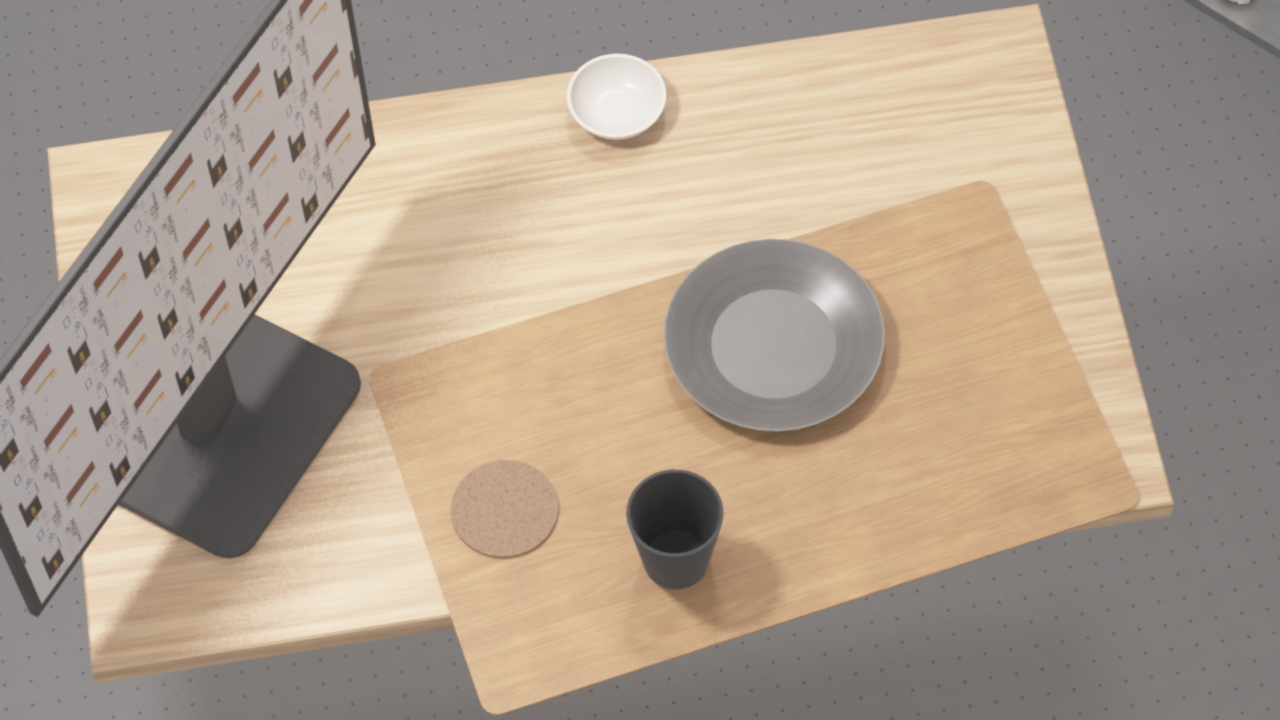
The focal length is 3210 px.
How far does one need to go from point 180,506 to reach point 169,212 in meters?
0.376

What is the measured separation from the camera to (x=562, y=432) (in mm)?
2876

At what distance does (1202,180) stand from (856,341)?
3.727 ft

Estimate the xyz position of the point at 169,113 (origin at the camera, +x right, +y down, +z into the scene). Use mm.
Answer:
(-583, -306, 3986)

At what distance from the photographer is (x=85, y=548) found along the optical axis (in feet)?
8.875

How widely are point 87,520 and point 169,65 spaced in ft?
4.712

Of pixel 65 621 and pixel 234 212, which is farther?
pixel 65 621

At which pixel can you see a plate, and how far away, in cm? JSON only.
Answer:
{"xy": [774, 334], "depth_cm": 291.5}

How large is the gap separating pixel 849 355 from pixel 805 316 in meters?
0.059

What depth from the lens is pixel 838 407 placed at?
2.857m

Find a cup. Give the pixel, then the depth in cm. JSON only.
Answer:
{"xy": [675, 526], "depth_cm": 281.7}

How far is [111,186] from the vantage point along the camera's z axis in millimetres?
3015

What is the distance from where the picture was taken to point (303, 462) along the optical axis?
112.55 inches

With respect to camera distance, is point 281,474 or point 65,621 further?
point 65,621

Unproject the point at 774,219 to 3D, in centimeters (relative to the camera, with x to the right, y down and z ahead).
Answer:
(12.5, -13.0, 298.2)

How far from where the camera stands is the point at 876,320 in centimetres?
290.0

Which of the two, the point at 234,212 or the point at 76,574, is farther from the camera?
the point at 76,574

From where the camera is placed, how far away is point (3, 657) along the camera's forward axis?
11.924 feet

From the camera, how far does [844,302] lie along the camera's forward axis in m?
2.921
